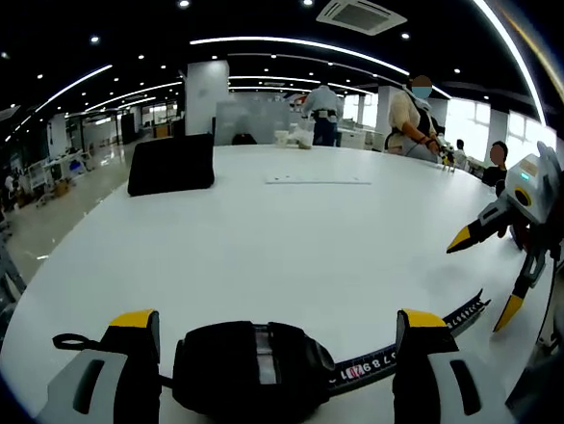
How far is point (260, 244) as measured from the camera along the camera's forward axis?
281 mm

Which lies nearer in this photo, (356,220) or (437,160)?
(356,220)

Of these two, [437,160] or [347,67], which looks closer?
[437,160]

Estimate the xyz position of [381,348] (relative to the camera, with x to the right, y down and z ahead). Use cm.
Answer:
(8.6, 11.7, 13.1)

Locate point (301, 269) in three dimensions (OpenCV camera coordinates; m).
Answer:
(0.024, 0.070, 0.240)

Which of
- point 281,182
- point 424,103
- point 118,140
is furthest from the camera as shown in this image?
point 118,140

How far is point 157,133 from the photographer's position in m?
4.444

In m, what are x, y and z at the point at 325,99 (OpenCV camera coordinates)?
(0.598, -1.554, 2.470)

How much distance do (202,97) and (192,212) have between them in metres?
4.821

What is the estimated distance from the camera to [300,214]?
0.365 meters

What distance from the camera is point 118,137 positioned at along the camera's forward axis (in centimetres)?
397.4

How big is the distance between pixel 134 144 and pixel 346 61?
5857 mm

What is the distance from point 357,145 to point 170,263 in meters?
3.677

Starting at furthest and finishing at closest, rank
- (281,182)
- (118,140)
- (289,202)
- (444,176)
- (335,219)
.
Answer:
(118,140)
(444,176)
(281,182)
(289,202)
(335,219)

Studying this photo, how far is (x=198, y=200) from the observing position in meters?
0.397

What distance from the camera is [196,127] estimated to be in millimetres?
4250

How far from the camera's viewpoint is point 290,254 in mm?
264

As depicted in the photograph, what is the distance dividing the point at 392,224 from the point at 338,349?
27.6 centimetres

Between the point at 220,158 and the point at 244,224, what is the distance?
0.484 m

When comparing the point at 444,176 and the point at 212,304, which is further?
the point at 444,176

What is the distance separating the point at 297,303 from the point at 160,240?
0.222m

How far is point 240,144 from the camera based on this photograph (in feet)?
3.435

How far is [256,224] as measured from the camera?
0.329m
